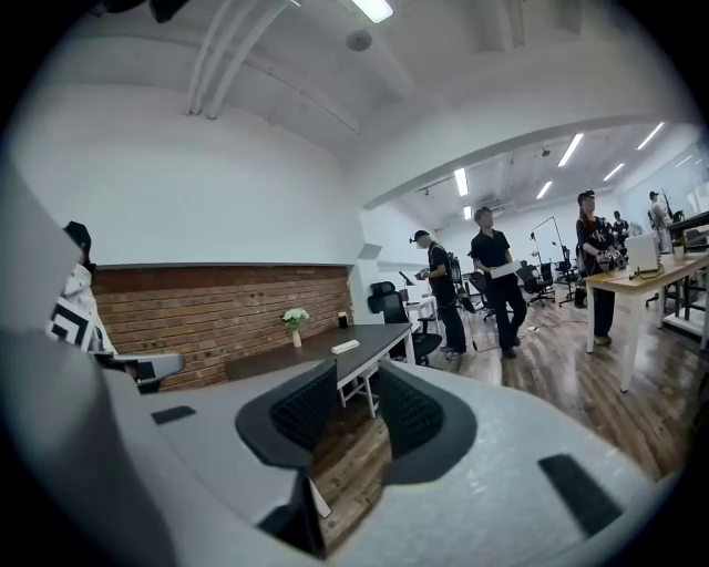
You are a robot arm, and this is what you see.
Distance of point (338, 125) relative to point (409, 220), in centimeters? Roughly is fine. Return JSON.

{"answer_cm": 290}

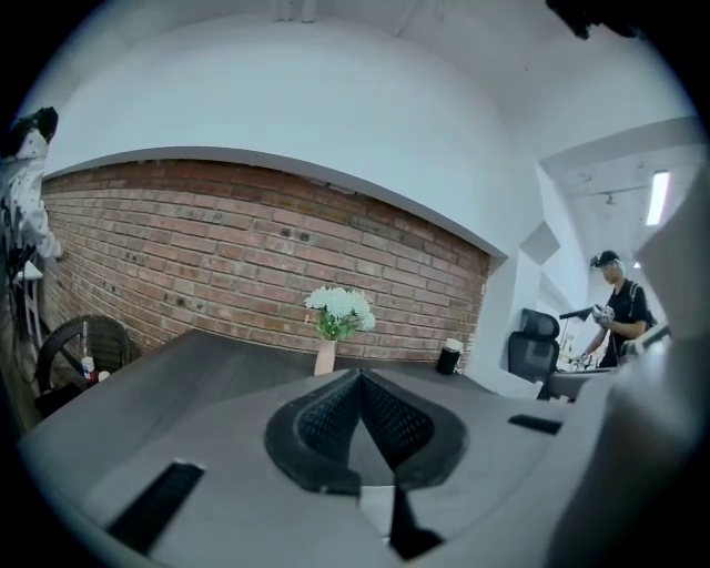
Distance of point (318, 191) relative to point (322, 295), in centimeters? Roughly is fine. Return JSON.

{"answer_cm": 45}

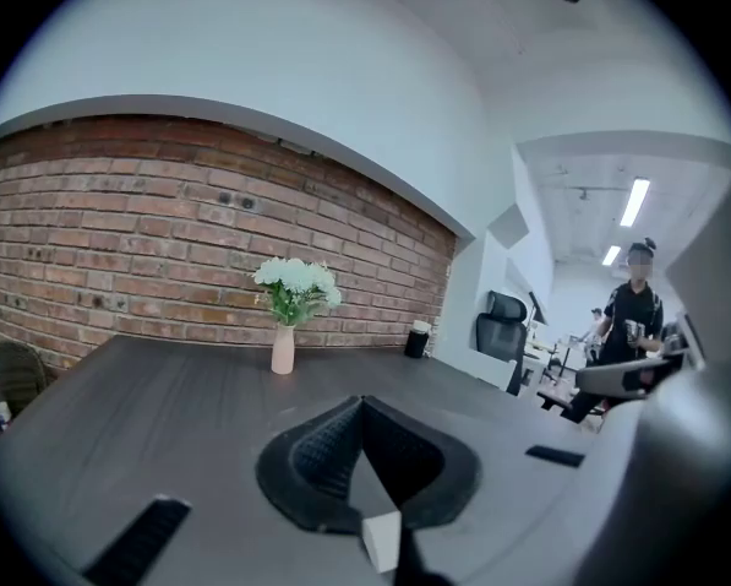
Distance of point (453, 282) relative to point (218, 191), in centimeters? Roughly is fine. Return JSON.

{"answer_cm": 116}

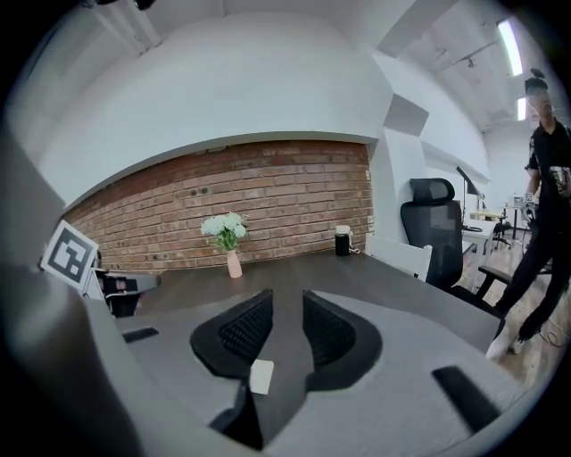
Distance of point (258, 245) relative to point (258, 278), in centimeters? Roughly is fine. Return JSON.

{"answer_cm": 23}

